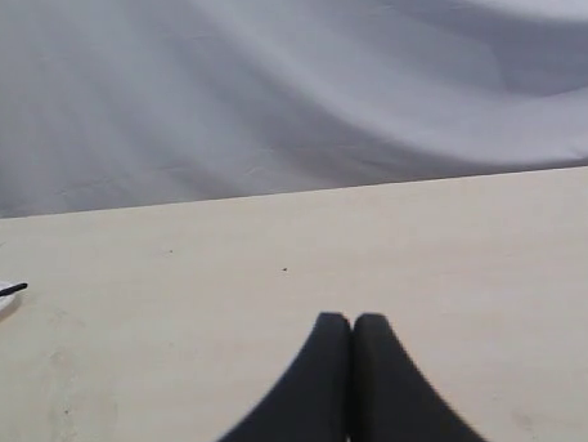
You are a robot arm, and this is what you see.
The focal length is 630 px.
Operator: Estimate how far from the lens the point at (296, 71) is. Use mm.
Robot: It's 1139 millimeters away.
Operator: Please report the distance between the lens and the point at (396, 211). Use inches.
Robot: 24.1 inches.
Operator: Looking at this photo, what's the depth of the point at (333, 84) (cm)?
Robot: Depth: 114.6 centimeters.
